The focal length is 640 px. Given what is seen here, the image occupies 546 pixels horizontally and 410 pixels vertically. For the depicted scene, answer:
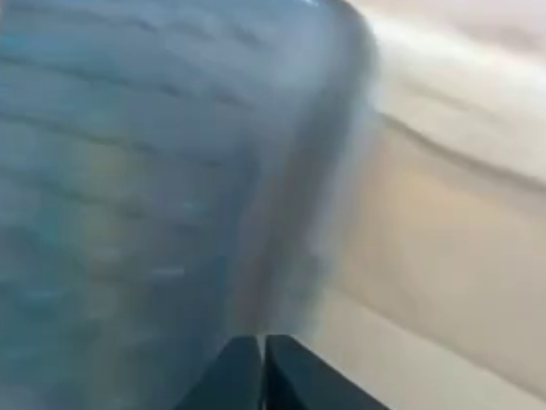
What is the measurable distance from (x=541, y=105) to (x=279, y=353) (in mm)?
136

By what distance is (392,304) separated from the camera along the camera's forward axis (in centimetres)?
19.4

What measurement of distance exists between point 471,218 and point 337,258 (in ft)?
0.13

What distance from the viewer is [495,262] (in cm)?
18.8

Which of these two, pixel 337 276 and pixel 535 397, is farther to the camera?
pixel 337 276

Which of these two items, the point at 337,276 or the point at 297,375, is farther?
the point at 337,276

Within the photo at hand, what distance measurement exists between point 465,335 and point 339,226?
0.05 metres

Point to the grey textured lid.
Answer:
(119, 205)

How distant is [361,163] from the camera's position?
210 mm

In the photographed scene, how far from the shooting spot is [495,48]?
206 millimetres

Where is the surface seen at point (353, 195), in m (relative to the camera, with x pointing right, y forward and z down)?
(0.025, 0.208, -0.003)

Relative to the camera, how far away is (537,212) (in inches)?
7.41

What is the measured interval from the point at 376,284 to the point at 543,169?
5.6 centimetres

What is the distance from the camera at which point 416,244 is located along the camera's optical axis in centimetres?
19.7

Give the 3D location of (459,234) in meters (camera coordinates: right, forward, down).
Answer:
(0.054, 0.194, 0.009)

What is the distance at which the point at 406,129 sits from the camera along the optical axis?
0.682ft

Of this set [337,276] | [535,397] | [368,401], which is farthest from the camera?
[337,276]

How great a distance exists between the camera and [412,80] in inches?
8.36
